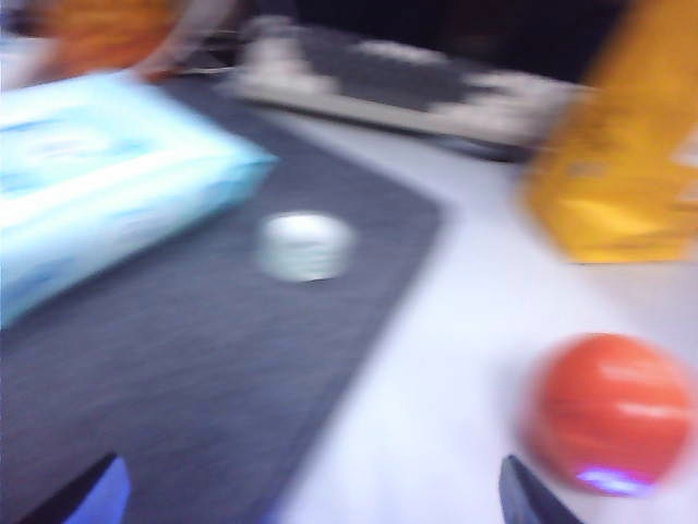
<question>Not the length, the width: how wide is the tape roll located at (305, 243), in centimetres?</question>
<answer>6.2</answer>
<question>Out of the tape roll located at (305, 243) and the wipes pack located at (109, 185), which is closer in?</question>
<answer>wipes pack</answer>
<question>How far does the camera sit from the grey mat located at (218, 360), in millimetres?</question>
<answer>226</answer>
